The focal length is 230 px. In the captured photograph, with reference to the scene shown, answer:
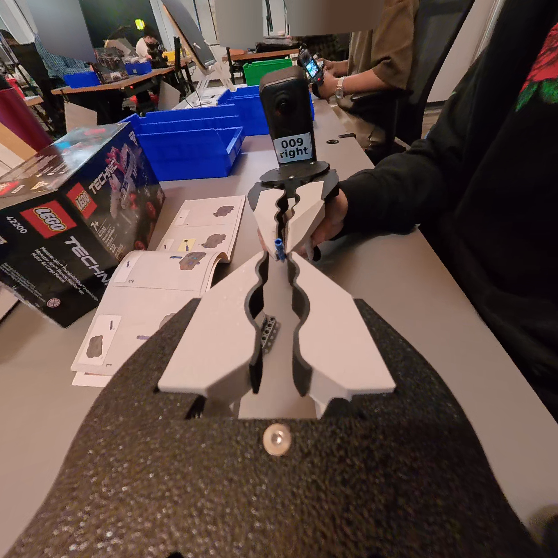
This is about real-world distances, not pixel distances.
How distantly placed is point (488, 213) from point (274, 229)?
25.0 cm

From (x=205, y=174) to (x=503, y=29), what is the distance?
1.650 ft

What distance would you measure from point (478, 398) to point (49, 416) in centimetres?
38.4

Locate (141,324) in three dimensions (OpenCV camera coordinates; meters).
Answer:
(-0.152, 0.050, 0.258)

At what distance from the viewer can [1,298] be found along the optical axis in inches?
12.87

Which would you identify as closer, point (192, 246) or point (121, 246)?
point (121, 246)

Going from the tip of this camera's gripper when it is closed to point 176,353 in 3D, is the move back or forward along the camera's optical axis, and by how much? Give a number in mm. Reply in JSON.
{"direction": "back", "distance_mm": 80}

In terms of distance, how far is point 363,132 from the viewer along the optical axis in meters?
1.082

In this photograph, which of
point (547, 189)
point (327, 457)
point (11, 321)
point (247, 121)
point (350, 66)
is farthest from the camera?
point (350, 66)

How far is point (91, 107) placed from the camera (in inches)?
106.45

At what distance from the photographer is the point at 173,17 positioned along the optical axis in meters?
0.882

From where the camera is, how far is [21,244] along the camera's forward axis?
22.8 cm

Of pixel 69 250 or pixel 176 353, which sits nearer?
pixel 176 353

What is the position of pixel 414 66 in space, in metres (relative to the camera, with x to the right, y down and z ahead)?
(0.580, -0.906, 0.999)

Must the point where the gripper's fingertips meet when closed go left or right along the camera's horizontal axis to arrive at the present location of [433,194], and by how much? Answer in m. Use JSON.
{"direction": "right", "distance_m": 0.220}

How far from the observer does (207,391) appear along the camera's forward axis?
0.063 m

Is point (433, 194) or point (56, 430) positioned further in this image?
point (433, 194)

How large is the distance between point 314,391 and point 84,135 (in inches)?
19.33

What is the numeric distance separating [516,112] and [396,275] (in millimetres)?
186

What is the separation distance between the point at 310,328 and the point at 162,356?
4.9cm

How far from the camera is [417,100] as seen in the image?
98.8 centimetres

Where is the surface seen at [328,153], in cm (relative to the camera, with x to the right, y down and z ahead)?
(12.5, -31.7, 59.2)

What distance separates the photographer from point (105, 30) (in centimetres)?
452.2

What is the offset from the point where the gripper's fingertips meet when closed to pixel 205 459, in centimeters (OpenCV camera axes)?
(-1.5, 5.1, -10.6)

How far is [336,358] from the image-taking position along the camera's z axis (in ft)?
0.237

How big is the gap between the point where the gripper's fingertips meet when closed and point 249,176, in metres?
0.455

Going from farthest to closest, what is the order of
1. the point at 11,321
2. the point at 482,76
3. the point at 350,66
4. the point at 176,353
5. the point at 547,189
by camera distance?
1. the point at 350,66
2. the point at 11,321
3. the point at 482,76
4. the point at 547,189
5. the point at 176,353
